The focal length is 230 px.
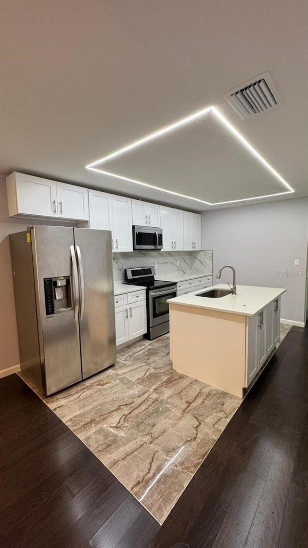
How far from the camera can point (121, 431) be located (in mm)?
1916

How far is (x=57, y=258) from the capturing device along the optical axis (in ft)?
7.74

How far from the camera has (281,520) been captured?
49.6 inches

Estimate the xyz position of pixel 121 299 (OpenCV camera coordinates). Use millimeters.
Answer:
(-462, 366, 3295)

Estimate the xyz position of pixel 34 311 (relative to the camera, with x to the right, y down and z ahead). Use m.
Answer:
(-1.23, 0.39, 2.39)

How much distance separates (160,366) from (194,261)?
3.42 m

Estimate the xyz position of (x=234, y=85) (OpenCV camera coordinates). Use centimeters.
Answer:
(47, -109, 135)

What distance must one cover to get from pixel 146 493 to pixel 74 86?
8.02ft

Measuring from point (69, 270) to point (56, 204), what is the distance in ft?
2.95

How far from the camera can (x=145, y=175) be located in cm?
284

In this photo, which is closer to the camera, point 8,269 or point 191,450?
point 191,450

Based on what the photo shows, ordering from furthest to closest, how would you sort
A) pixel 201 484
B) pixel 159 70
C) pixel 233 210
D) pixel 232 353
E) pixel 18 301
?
pixel 233 210
pixel 18 301
pixel 232 353
pixel 201 484
pixel 159 70

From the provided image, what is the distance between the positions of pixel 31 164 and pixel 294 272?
4.52m

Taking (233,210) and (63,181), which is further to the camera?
(233,210)

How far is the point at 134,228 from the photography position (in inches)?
147

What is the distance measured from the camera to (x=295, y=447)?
173 cm

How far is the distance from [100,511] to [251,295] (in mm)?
2418

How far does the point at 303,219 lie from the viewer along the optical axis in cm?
420

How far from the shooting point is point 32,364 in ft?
8.43

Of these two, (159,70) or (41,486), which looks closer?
(159,70)

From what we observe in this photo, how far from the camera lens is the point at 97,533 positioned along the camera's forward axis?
48.1 inches

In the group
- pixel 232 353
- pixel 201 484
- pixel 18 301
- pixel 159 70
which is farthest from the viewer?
pixel 18 301

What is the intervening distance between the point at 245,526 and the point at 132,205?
11.8ft
